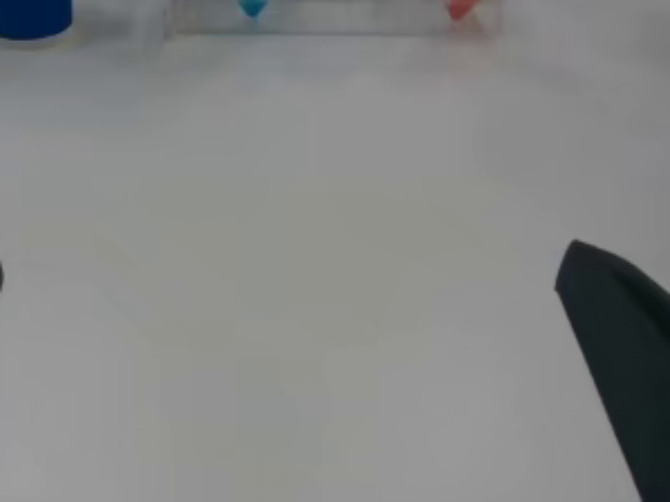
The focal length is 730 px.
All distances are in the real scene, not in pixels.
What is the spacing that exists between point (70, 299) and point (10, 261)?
41 millimetres

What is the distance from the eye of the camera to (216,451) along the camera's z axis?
260 millimetres

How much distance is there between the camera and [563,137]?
17.87 inches

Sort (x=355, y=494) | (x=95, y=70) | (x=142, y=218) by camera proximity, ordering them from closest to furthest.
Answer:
(x=355, y=494)
(x=142, y=218)
(x=95, y=70)

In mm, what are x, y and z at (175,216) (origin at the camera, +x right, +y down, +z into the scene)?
(-81, -18, 360)

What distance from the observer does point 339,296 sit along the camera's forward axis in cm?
32.9

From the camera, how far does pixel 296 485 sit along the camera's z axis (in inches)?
9.99

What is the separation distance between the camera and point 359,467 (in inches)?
10.37

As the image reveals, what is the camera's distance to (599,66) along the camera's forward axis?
0.53m

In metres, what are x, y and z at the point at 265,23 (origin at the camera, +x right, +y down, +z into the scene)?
(-0.051, -0.162, 0.525)

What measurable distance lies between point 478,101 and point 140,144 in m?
0.21

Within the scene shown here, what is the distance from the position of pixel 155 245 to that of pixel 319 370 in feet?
0.35

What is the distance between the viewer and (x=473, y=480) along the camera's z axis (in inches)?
10.44

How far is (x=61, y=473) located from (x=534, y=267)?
0.764ft

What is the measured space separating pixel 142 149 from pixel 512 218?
7.97 inches

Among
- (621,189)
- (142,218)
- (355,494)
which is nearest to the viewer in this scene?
(355,494)

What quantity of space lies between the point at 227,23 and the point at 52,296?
28.5 centimetres

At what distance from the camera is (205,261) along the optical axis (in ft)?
1.11

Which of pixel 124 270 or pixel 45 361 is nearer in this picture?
pixel 45 361

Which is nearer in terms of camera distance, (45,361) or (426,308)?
(45,361)

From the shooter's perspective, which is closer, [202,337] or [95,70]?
[202,337]

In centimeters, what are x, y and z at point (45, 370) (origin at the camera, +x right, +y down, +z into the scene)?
(-11.6, 4.8, 27.6)

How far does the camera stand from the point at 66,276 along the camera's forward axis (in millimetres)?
318
